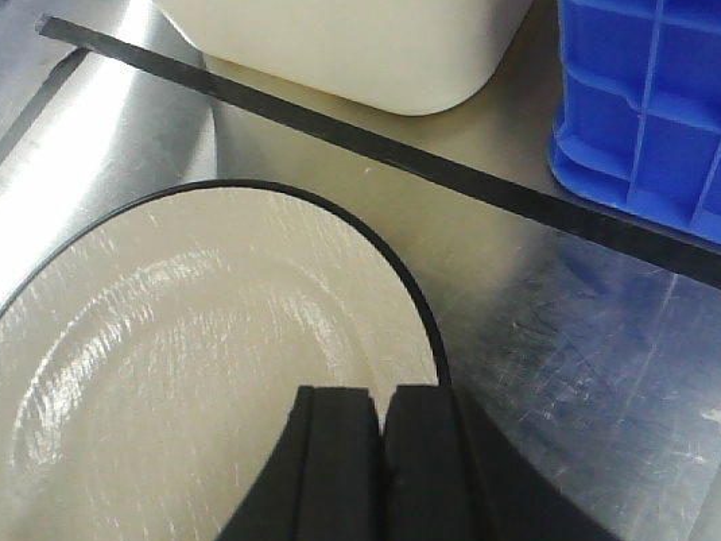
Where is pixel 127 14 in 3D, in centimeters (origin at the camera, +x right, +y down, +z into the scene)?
(-17.5, -19.3, 50.7)

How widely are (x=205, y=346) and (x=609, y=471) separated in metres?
0.19

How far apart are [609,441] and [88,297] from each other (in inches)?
9.83

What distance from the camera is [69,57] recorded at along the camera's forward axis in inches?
19.84

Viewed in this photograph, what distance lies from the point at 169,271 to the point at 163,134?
0.471 ft

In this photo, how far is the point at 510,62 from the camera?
37.2cm

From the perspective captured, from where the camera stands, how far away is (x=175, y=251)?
331mm

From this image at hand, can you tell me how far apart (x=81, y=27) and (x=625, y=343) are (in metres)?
0.45

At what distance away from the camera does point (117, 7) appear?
0.51m

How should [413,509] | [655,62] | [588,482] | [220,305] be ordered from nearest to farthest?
[413,509]
[655,62]
[588,482]
[220,305]

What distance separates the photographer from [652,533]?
26.8cm

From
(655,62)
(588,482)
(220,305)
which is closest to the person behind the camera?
(655,62)

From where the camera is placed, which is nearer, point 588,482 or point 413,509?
point 413,509

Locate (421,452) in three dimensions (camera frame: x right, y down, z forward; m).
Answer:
(0.009, 0.027, 0.100)

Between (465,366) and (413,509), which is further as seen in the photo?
(465,366)

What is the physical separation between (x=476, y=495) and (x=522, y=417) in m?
0.21

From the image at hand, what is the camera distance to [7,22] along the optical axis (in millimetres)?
539

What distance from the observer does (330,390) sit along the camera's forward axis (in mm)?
111

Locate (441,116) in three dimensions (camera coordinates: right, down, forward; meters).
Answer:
(0.045, -0.086, 0.371)

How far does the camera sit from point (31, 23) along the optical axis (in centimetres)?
53.1

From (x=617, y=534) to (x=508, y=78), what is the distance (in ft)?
0.77

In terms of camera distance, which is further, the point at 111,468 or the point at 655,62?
the point at 111,468

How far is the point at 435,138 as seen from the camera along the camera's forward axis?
1.200 ft
